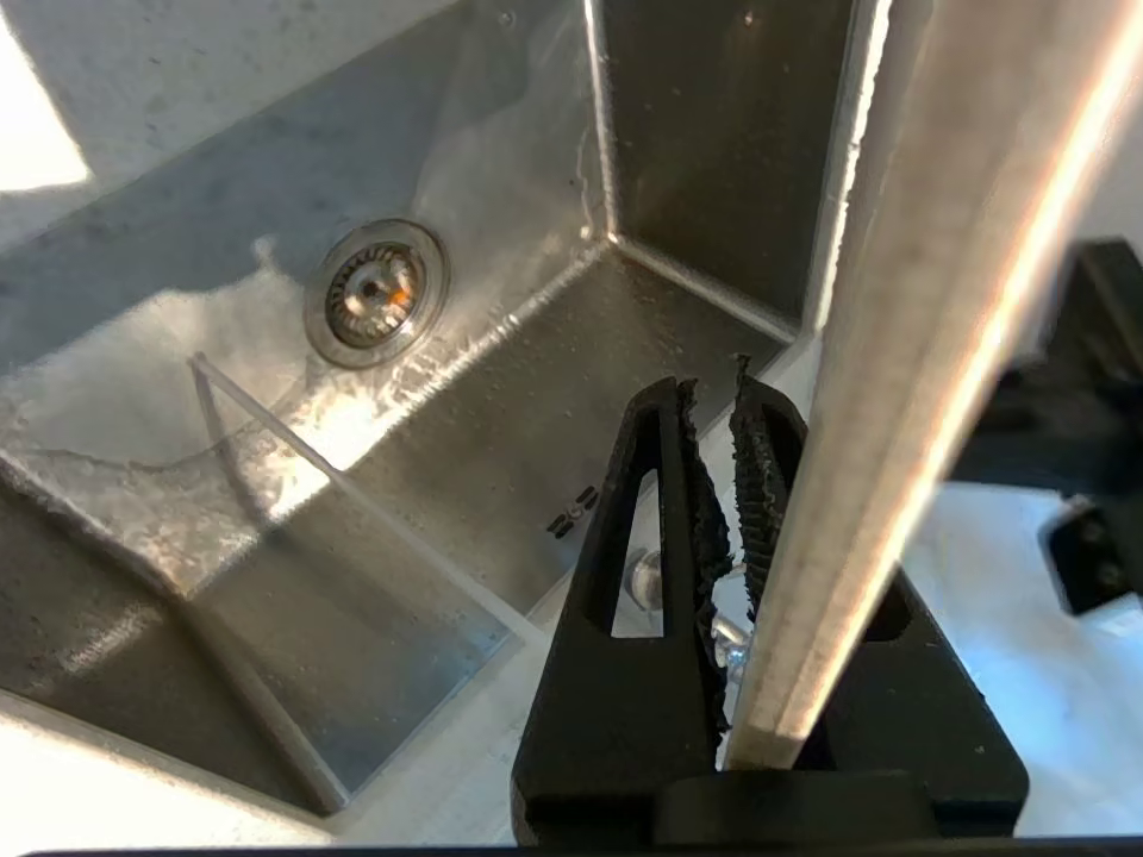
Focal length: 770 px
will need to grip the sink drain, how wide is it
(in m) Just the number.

0.114

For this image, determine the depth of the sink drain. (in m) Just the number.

0.541

